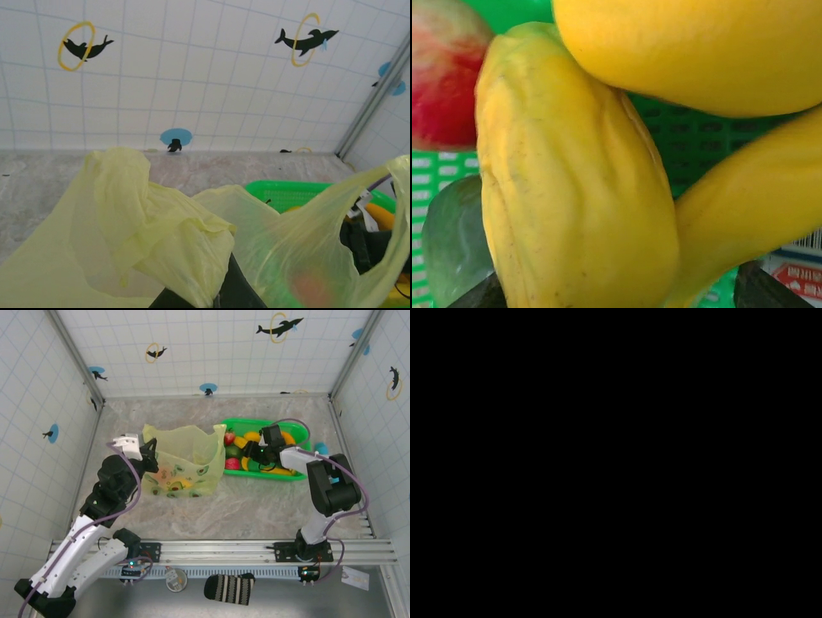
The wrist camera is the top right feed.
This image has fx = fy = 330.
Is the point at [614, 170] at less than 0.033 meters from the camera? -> no
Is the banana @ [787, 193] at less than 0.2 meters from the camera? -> yes
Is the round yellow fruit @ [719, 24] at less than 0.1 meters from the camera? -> yes
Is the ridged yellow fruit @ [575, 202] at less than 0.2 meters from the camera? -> yes
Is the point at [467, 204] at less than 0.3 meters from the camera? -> yes
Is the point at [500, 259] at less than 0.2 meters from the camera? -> yes
